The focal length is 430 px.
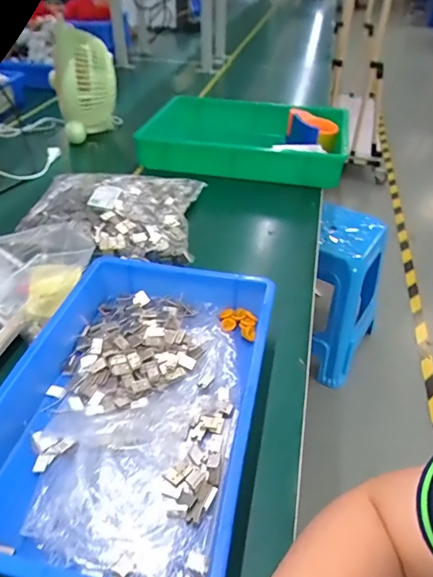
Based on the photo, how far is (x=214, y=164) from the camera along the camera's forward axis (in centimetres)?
90.4

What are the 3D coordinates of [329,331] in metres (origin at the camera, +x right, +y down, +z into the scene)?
(0.367, 0.138, 1.392)

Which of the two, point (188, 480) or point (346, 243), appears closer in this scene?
point (188, 480)

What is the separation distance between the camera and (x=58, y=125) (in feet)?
3.706

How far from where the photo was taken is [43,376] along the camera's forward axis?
48.0 cm

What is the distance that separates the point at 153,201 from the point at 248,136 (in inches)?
20.06

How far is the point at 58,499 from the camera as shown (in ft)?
1.246

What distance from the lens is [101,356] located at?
50.3 cm

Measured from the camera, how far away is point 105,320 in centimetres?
55.8

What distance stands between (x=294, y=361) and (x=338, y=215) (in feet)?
3.078

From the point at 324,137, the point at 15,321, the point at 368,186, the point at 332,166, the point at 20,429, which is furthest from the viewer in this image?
the point at 368,186

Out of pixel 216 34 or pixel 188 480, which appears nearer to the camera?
pixel 188 480

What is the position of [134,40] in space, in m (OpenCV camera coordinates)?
(-0.341, -1.032, 1.787)

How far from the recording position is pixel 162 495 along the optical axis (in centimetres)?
39.4

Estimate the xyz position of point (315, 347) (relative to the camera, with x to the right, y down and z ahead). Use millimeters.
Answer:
(322, 191, 1395)

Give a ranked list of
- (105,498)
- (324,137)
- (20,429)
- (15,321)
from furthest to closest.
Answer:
(324,137)
(15,321)
(20,429)
(105,498)

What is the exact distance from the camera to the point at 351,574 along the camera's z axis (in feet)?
0.803

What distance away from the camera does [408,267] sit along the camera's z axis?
1942mm

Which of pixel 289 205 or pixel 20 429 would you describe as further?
pixel 289 205

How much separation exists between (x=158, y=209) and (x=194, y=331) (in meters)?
0.264

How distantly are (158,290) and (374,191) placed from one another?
2.407 m

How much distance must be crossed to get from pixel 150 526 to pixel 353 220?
114.8cm

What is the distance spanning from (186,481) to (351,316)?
114.0cm
